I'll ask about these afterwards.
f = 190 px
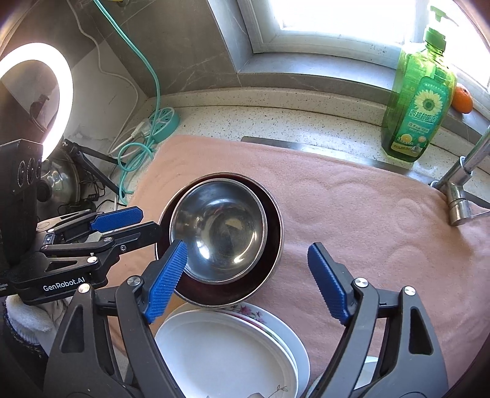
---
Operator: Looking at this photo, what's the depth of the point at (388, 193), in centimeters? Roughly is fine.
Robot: 22 cm
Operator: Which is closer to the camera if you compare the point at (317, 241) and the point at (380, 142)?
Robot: the point at (317, 241)
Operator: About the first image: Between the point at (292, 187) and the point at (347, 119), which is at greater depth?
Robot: the point at (347, 119)
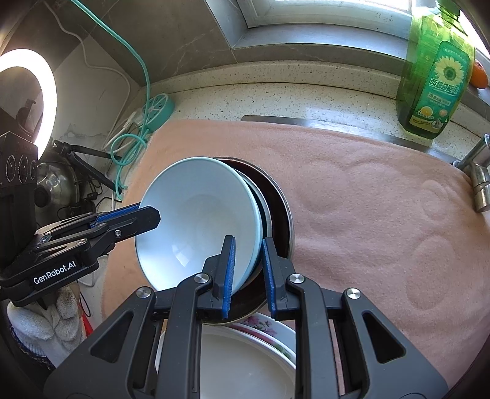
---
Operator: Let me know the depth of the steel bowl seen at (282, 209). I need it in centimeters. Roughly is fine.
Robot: 13 cm
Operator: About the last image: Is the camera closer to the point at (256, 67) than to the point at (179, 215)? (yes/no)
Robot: no
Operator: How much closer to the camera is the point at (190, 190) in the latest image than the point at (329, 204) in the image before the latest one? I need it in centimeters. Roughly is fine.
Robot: 8 cm
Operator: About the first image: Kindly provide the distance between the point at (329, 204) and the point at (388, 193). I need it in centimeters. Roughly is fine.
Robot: 10 cm
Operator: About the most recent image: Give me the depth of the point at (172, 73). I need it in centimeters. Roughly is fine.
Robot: 39 cm
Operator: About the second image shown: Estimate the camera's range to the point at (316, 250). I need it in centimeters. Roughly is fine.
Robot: 18 cm
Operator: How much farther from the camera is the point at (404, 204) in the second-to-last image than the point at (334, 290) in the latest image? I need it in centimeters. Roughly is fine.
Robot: 4 cm
